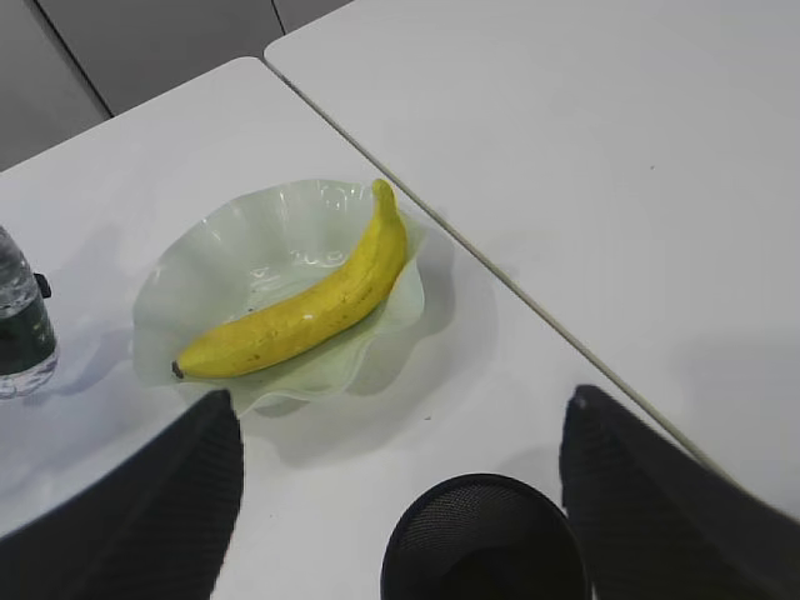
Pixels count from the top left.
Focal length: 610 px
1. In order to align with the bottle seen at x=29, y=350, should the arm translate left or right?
left
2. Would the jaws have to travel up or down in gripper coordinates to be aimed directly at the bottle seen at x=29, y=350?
down
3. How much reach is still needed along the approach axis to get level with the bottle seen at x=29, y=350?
23.9 cm
